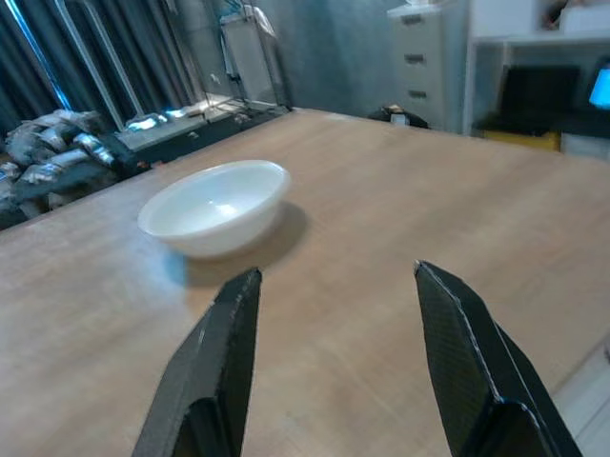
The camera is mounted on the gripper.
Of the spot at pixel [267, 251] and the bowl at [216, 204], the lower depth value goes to the spot at pixel [267, 251].
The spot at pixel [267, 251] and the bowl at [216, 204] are 12 cm apart.
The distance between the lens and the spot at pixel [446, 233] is 31 cm.
